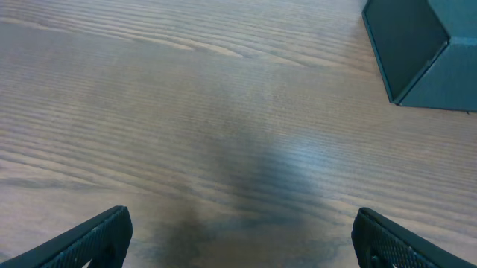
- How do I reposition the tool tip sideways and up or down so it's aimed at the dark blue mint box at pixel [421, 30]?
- right 17.3 cm; up 6.1 cm
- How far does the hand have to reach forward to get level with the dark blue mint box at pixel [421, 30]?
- 17.8 cm
